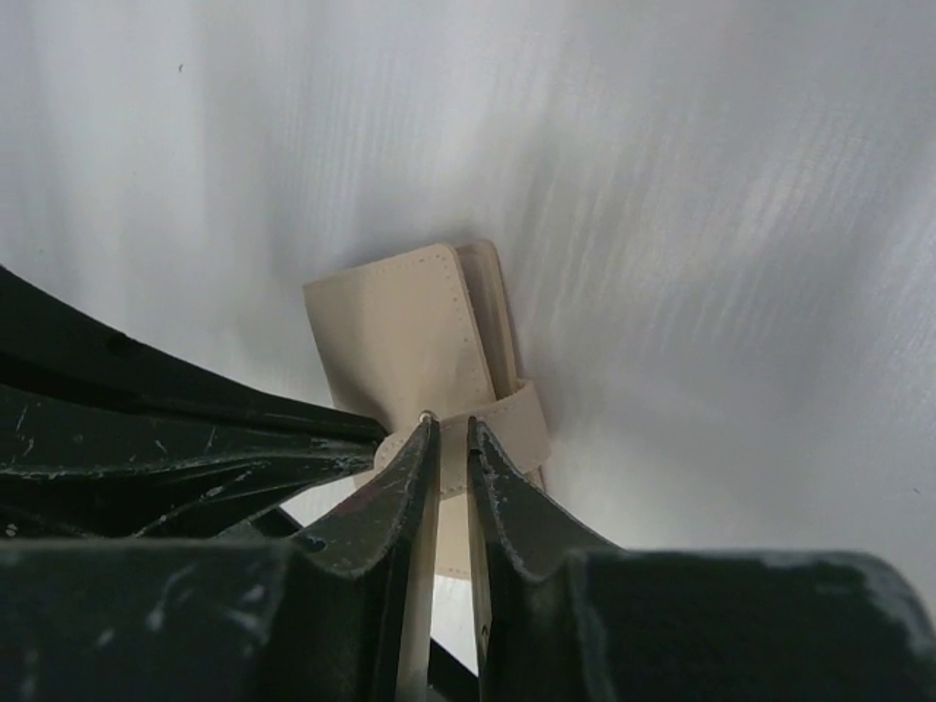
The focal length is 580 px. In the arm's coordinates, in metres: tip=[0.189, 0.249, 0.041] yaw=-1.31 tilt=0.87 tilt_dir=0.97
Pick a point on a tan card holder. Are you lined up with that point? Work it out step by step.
Tan card holder: at (411, 328)
Spot straight below the gripper: (496, 412)
Offset right in the picture ≈ -0.029 m
Offset up in the picture ≈ 0.021 m
Picture right, in the arm's axes = (cos(yaw), sin(yaw)) = (cos(-1.31), sin(-1.31)) = (0.258, -0.966)
Picture up, in the arm's axes = (-sin(yaw), cos(yaw)) = (0.966, 0.258)
Move = offset right × picture right + offset up × picture up = -0.029 × (0.258, -0.966) + 0.021 × (0.966, 0.258) = (0.013, 0.033) m
New position = tip + move = (0.189, 0.249) + (0.013, 0.033) = (0.202, 0.282) m
Distance to move = √(0.013² + 0.033²) = 0.035 m
Lined up (within 0.02 m)? 0.035 ≥ 0.02, so no
